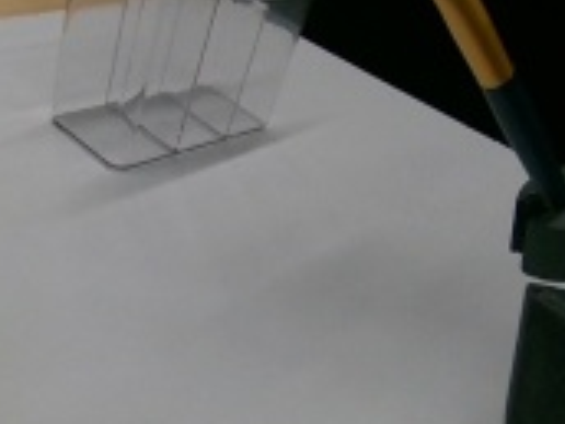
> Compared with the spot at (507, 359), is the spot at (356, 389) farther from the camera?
No
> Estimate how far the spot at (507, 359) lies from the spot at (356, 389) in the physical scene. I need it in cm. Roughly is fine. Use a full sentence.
The straight-line distance between the spot at (356, 389) and the spot at (507, 359) is 9 cm.
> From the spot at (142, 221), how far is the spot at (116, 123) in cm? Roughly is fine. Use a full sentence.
Between the spot at (142, 221) and the spot at (116, 123), the distance is 6 cm.
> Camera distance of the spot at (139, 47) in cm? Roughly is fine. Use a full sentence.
As far as I can tell, the spot at (139, 47) is 32 cm from the camera.
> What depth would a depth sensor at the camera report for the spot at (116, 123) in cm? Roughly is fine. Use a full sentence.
As far as I can tell, the spot at (116, 123) is 35 cm from the camera.
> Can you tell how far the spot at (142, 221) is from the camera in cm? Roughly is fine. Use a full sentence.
Measured from the camera, the spot at (142, 221) is 33 cm away.
